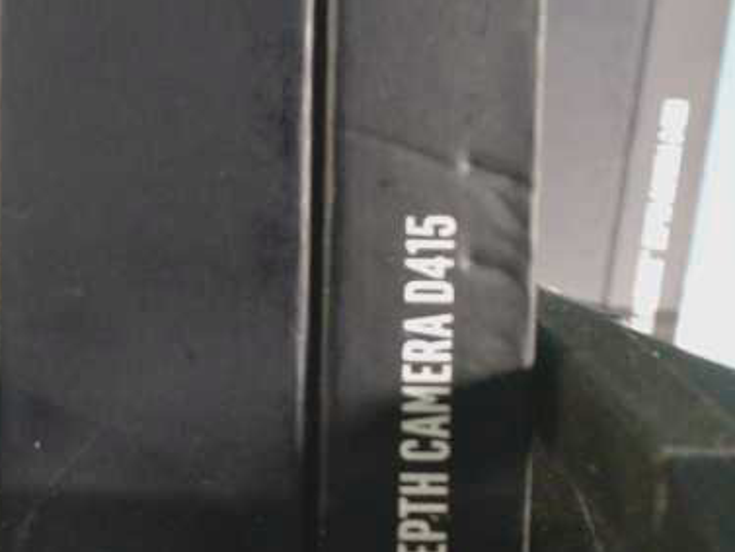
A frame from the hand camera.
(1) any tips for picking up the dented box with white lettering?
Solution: Grip it gently on its flat sides and avoid squeezing the creased area.
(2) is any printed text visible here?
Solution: Yes, there is.
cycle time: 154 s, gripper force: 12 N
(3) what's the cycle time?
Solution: 154 s
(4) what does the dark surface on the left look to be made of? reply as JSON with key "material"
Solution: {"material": "cardboard"}
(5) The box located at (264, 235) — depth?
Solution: 4.8 inches
